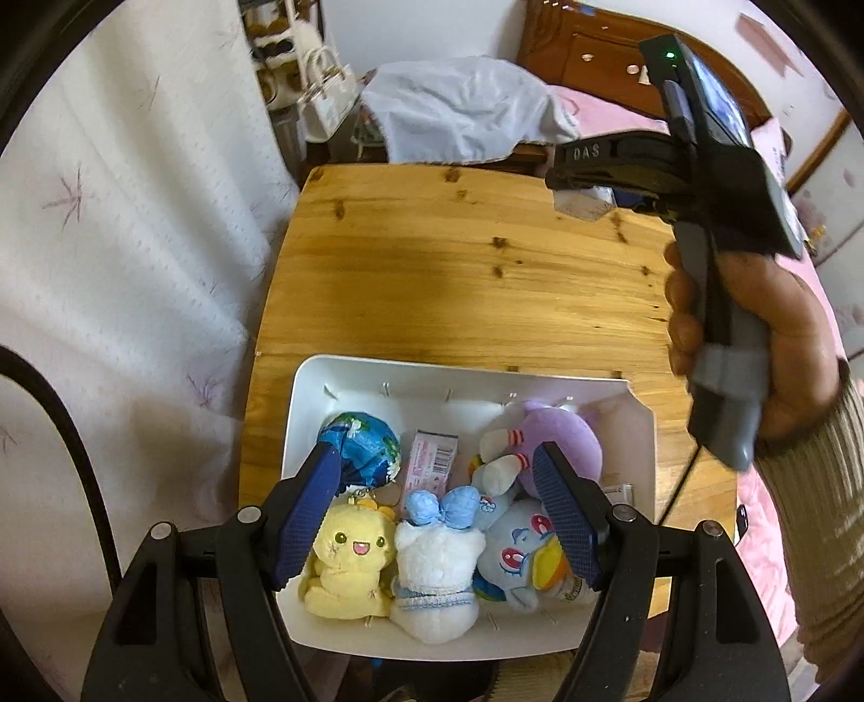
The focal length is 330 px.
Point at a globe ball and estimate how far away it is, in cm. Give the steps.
Position in the image: (362, 450)
Opposite edges: (345, 411), (378, 488)
Size in the image = sqrt((378 - 345)^2 + (488 - 411)^2) = 84 px
True size ≈ 7.1 cm
Depth = focal length * true size / size in the image = 330 * 7.1 / 84 = 27.9 cm
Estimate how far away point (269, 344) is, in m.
0.305
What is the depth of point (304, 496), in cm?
8.9
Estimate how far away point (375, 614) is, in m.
0.221
